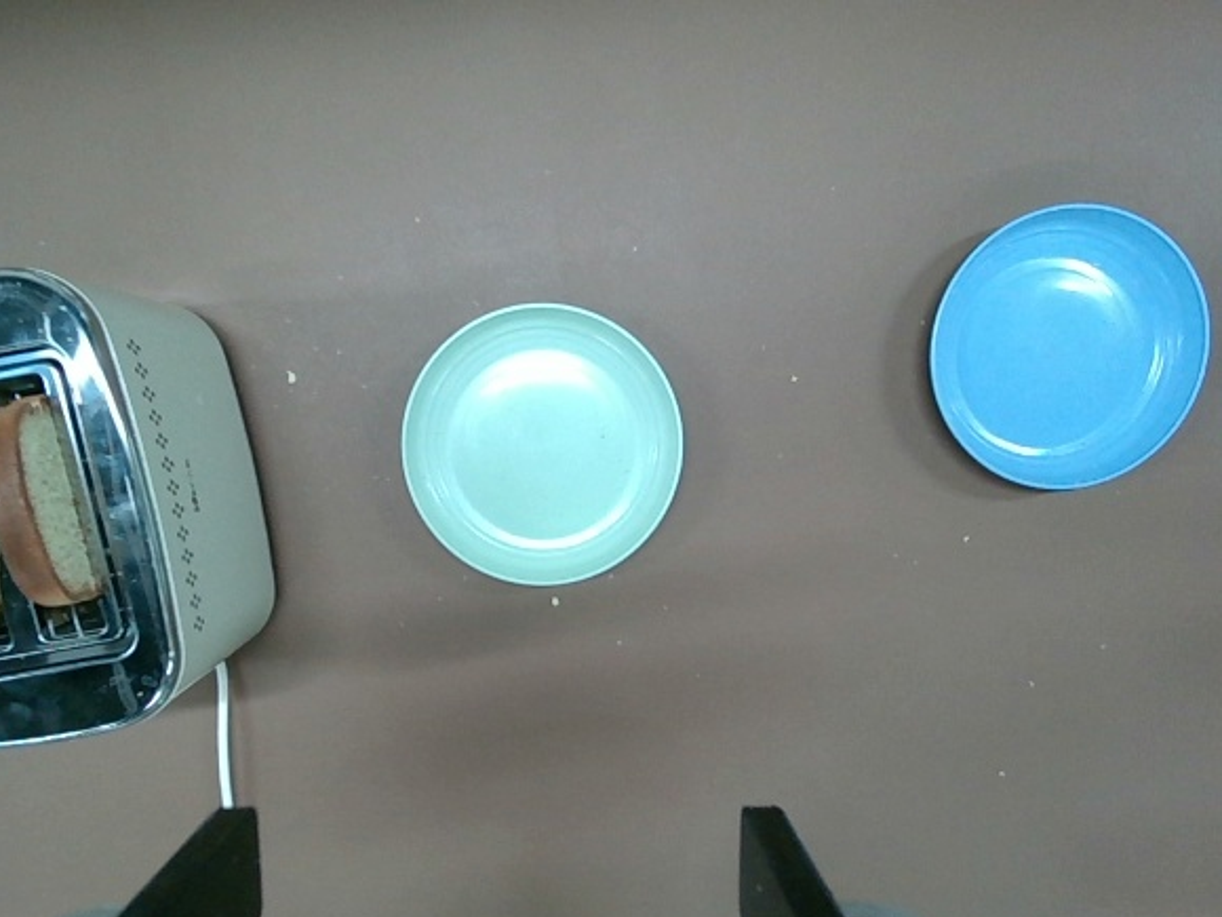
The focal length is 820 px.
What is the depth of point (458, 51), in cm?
56.6
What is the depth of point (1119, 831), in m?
0.652
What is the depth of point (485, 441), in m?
0.595
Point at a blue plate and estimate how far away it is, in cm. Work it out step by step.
Pixel: (1069, 336)
Edge pixels: (1070, 205), (1070, 488)
Apparent span = 488 − 205 = 283 px
True span ≈ 19.9 cm
Distance = focal length × true span / apparent span = 820 × 19.9 / 283 = 57.7 cm
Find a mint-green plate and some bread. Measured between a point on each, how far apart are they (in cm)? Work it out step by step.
Mint-green plate: at (540, 422), depth ≈ 59.4 cm
Bread: at (45, 536), depth ≈ 39.2 cm
Difference across the image ≈ 24.8 cm
Depth difference = 59.4 − 39.2 = 20.2 cm
Total distance = √(difference across the image² + depth difference²) = √(24.8² + 20.2²) = 32.0 cm
